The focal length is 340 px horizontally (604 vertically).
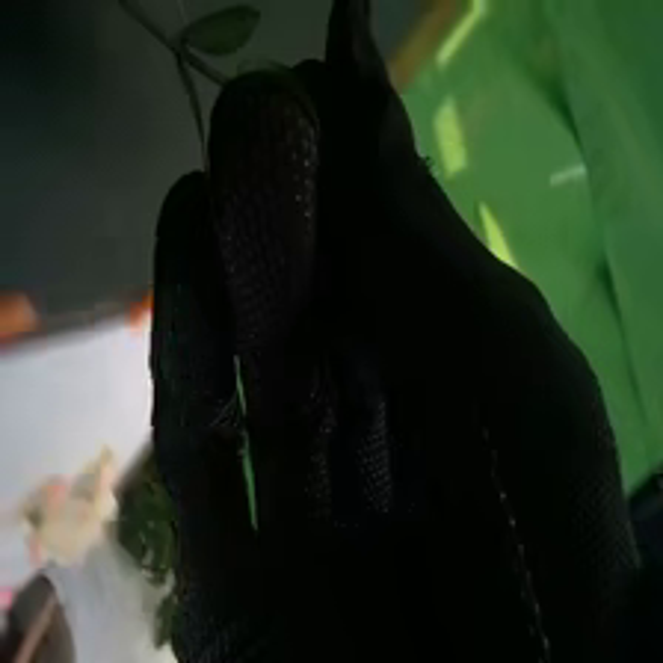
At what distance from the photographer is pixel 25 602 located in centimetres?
188.9

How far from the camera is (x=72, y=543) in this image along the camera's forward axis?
0.957 feet

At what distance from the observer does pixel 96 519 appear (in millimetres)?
316

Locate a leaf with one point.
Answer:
[223, 31]

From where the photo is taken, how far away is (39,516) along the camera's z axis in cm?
24.9

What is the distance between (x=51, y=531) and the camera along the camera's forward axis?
0.862ft
